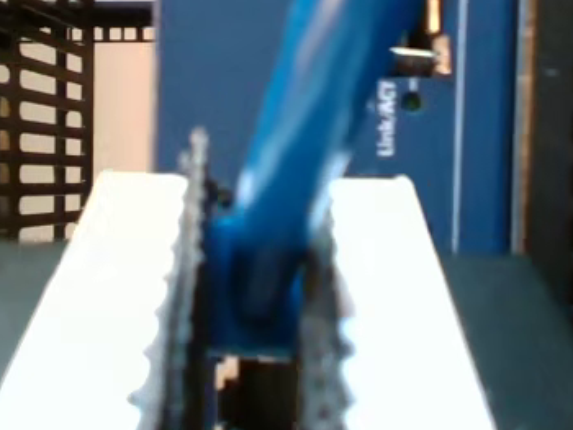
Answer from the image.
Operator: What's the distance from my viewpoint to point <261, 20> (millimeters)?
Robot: 127 mm
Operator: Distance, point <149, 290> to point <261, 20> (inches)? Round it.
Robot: 2 in
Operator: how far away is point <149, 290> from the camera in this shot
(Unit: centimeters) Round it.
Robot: 9 cm
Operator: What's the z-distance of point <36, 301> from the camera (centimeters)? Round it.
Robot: 8 cm
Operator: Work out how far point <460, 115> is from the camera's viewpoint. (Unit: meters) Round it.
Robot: 0.12 m
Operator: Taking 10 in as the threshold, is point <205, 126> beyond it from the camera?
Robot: No
